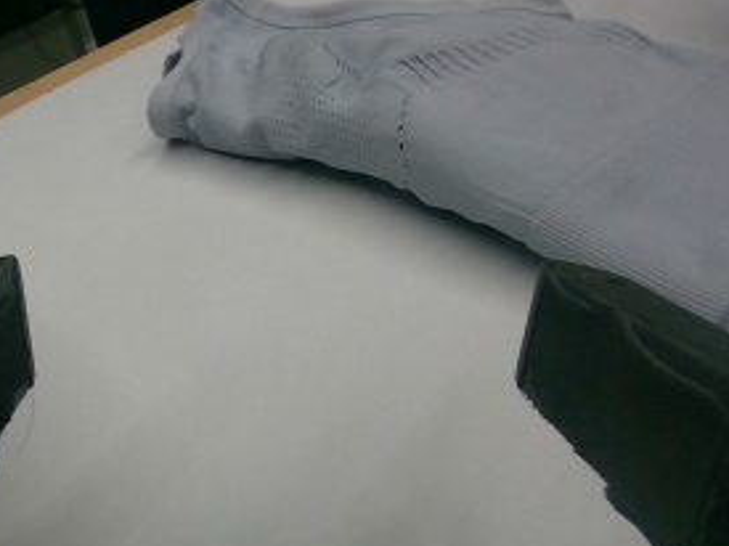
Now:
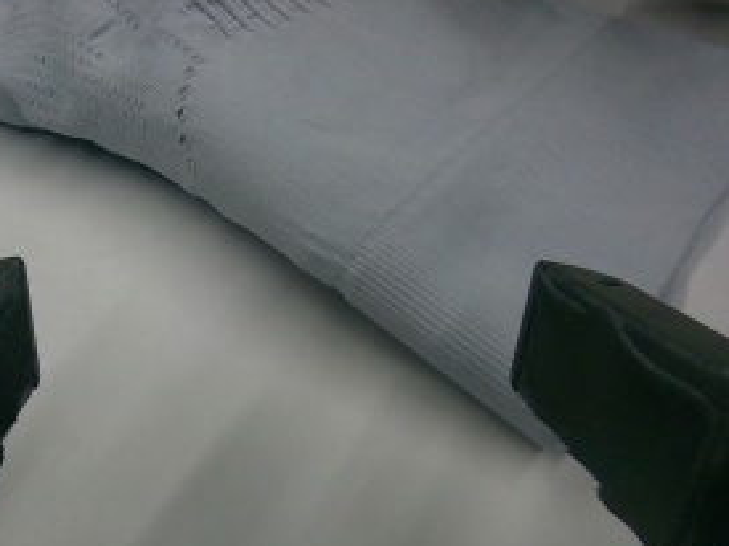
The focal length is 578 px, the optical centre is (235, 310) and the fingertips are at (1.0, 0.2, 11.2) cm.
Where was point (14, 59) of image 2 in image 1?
[267, 105]
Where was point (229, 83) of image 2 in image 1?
[435, 108]
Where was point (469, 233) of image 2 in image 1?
[621, 199]
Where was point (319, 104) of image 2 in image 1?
[500, 120]
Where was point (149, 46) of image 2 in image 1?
[372, 89]
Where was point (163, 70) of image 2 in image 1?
[385, 103]
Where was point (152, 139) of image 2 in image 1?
[376, 149]
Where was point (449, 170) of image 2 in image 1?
[603, 159]
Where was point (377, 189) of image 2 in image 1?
[550, 169]
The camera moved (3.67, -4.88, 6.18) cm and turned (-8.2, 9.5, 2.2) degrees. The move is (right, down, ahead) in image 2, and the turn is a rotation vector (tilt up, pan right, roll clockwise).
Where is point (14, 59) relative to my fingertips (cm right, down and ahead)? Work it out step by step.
In image 1: (267, 105)
Lens distortion: small
Corrected for the turn = (267, 105) rotated by (8.2, -9.5, -2.2) degrees = (160, 5)
Parallax in x = 160 - 14 = 146 px
Pixels from centre = 160 - 235 = -75 px
Depth = (focal length * move right - pixels from centre * move ahead) / parallax = (578 * 3.67 - (-75) * 6.18) / 146 = (2121.26 - (-463.5)) / 146 = 2584.76 / 146 = 17.7 cm
Right of the camera = (x - centre x) * depth / focal length = (14 - 235) * 17.7 / 578 = -6.8 cm
Down from the camera = (y - centre y) * depth / focal length = (59 - 310) * 17.7 / 578 = -7.7 cm
From the fingertips = (right, down, depth) - fingertips = (-6.8, -7.7, 17.7) - (1.0, 0.2, 11.2) = (-7.8, -7.9, 6.5) cm
Between the fingers? no
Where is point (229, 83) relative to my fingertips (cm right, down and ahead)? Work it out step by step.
In image 1: (435, 108)
Lens distortion: small
Corrected for the turn = (435, 108) rotated by (8.2, -9.5, -2.2) degrees = (332, 15)
Parallax in x = 332 - 229 = 103 px
Pixels from centre = 332 - 235 = 97 px
Depth = (focal length * move right - pixels from centre * move ahead) / parallax = (578 * 3.67 - 97 * 6.18) / 103 = (2121.26 - 599.46) / 103 = 1521.8 / 103 = 14.8 cm
Right of the camera = (x - centre x) * depth / focal length = (229 - 235) * 14.8 / 578 = -0.2 cm
Down from the camera = (y - centre y) * depth / focal length = (83 - 310) * 14.8 / 578 = -5.8 cm
From the fingertips = (right, down, depth) - fingertips = (-0.2, -5.8, 14.8) - (1.0, 0.2, 11.2) = (-1.2, -6.0, 3.6) cm
Between the fingers? no
